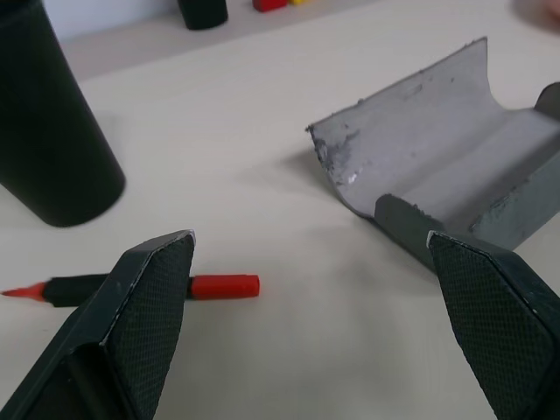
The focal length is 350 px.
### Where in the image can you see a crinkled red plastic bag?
I can't answer that: there isn't a crinkled red plastic bag in the photo.

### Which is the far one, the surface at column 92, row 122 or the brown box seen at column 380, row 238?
This photo doesn't show any brown box.

### Could you estimate how far the surface at column 531, row 389 is from the camera?
2.4 inches.

### Quick one: depth of the red marker seen at column 225, row 287?
6.4 inches.

